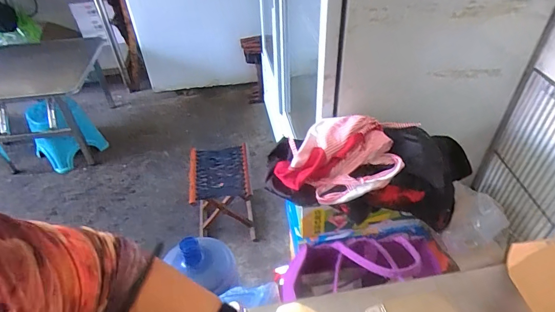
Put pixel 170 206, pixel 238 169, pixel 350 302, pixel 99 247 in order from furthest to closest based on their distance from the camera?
pixel 170 206 > pixel 238 169 > pixel 350 302 > pixel 99 247

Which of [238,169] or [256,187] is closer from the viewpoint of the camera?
[238,169]

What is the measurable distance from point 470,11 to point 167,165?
1541 millimetres

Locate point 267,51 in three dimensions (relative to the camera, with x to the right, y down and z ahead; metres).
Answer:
(-0.060, -0.631, 2.209)

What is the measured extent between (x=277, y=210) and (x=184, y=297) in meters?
1.394

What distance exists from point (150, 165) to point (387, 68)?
55.04 inches

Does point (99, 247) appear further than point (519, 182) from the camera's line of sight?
No

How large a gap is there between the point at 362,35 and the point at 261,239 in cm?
103.0

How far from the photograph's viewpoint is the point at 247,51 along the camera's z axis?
2.290 meters

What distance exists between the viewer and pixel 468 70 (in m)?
0.949

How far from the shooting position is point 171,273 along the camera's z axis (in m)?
0.396

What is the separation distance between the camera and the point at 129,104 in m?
2.342

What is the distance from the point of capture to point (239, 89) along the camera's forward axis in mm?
2397

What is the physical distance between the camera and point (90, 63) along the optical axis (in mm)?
2046

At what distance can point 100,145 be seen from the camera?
6.532ft

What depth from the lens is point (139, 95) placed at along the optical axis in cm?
238.1

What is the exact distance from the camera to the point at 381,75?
37.53 inches

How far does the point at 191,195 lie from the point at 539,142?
1118 mm

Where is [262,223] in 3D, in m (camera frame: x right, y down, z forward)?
(-0.066, 0.304, 1.656)

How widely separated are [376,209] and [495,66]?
0.504m

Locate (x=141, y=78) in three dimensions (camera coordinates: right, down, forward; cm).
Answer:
(-88.6, -50.3, 238.0)

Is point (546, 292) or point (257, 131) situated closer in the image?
point (546, 292)

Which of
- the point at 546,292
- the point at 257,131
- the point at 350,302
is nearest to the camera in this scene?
the point at 546,292
